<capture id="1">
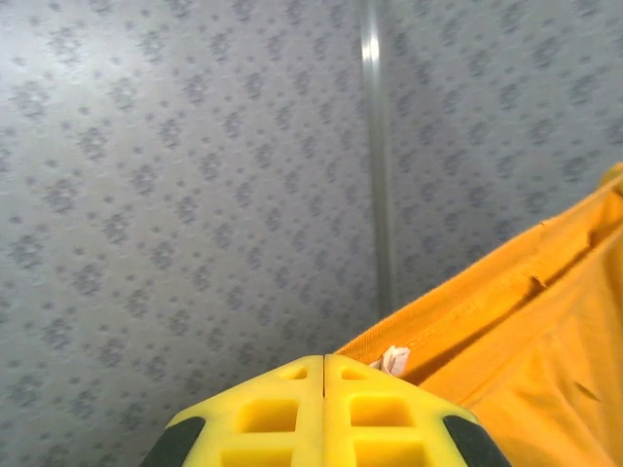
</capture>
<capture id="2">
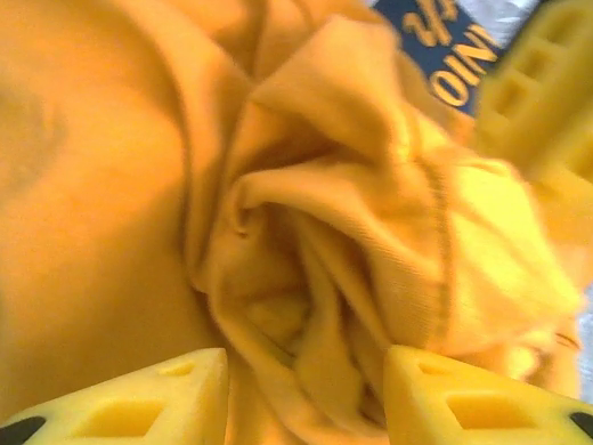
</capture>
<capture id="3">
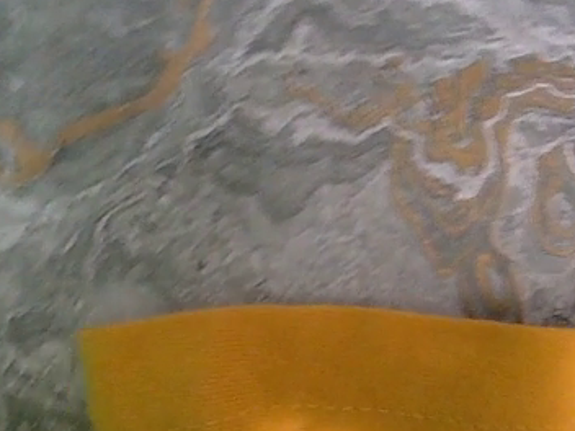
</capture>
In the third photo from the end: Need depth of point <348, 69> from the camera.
846 millimetres

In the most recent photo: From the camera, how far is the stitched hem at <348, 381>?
95 millimetres

